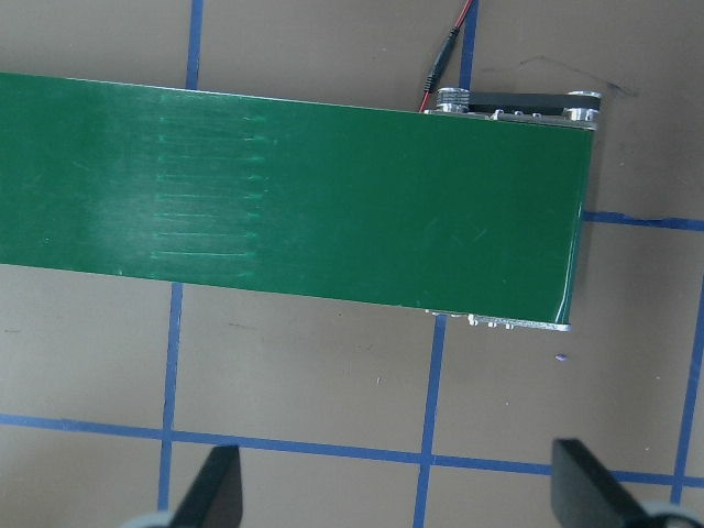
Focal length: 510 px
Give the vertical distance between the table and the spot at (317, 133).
It's 6.8 centimetres up.

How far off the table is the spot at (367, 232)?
It's 6.9 centimetres up.

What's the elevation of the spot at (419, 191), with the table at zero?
Its height is 6.8 centimetres.

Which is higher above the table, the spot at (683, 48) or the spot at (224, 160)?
The spot at (224, 160) is higher.

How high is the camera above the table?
The camera is at 46.2 centimetres.

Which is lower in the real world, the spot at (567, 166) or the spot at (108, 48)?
It's the spot at (108, 48).

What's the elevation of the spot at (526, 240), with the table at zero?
Its height is 6.8 centimetres.

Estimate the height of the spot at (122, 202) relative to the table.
It's 6.9 centimetres up.

